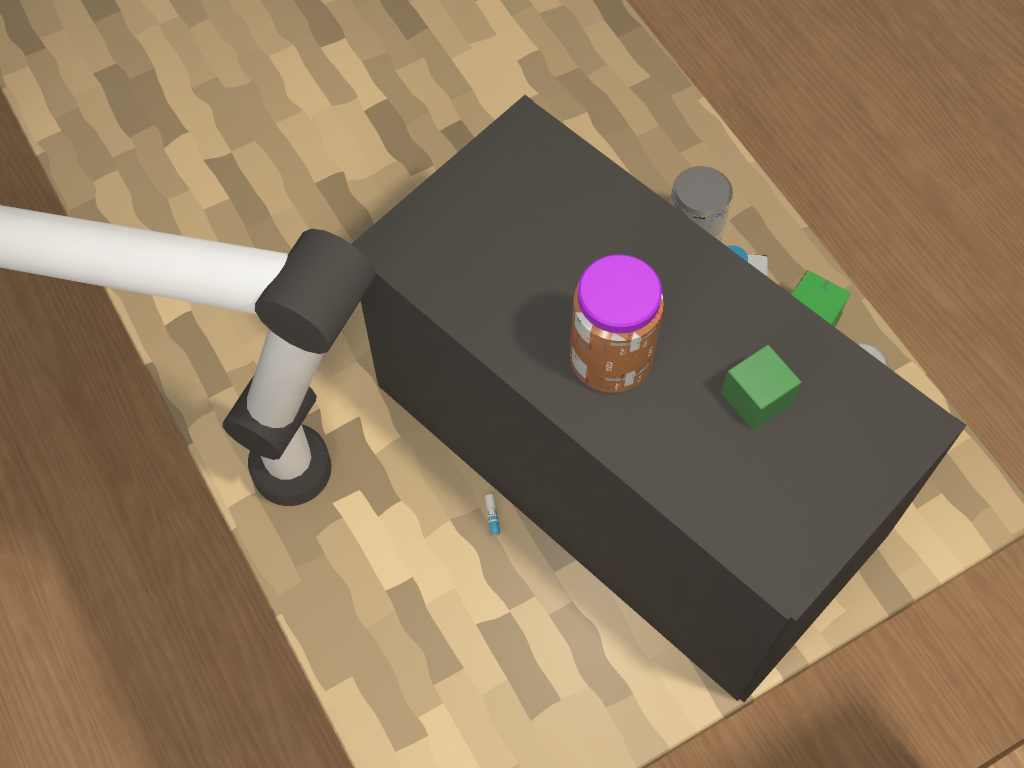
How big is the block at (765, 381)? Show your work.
True size ≈ 5.7 cm
Edges: (735, 408), (785, 365)
Size in pixels = sqrt((785 - 735)^2 + (408 - 365)^2) = 66 px
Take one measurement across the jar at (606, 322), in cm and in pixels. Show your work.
True size ≈ 7.1 cm
Edges: (572, 318), (658, 329)
Size in pixels = sqrt((658 - 572)^2 + (329 - 318)^2) = 87 px
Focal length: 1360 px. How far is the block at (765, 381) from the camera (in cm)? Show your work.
Depth = focal length * true size / size in pixels = 1360 * 5.7 / 66 = 117.5 cm
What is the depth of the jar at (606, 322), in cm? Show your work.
Depth = focal length * true size / size in pixels = 1360 * 7.1 / 87 = 111.0 cm
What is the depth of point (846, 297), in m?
1.490
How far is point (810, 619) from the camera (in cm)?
129.5
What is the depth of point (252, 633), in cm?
220.4
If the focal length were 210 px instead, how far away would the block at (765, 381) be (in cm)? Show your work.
Depth = focal length * true size / size in pixels = 210 * 5.7 / 66 = 18.1 cm
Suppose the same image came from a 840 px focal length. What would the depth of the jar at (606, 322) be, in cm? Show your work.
Depth = focal length * true size / size in pixels = 840 * 7.1 / 87 = 68.6 cm
